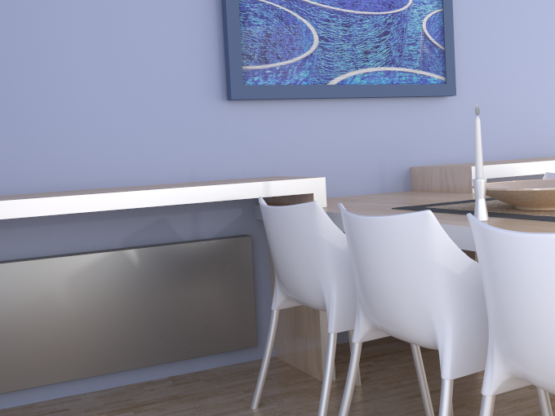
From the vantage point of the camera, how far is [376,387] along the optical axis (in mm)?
2879

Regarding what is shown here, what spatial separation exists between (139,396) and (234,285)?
611mm

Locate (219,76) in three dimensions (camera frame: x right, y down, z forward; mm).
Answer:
(-260, -587, 3214)

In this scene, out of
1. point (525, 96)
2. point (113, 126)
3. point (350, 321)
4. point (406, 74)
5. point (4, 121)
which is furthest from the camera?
point (525, 96)

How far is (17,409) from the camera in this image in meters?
2.88

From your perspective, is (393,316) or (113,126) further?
(113,126)

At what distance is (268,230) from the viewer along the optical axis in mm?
2526

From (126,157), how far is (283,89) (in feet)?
2.54

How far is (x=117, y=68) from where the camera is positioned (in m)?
3.02

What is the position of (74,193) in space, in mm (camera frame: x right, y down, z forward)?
(-740, -53, 2652)

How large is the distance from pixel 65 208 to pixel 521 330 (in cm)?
161

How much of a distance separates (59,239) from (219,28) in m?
1.15

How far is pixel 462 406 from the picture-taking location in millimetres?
2624

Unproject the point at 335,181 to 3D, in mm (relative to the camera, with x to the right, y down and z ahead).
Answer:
(283, -129, 3500)

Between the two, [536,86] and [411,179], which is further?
[536,86]

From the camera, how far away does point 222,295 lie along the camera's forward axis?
318 centimetres

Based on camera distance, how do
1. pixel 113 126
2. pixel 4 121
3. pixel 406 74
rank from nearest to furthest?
pixel 4 121 < pixel 113 126 < pixel 406 74

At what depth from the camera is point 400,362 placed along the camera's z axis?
319 cm

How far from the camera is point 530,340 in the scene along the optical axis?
1.49 meters

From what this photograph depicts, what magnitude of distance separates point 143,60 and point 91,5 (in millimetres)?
300

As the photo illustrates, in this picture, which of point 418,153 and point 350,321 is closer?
point 350,321

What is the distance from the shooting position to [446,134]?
3.78 m

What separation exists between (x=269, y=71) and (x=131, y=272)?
1073 mm
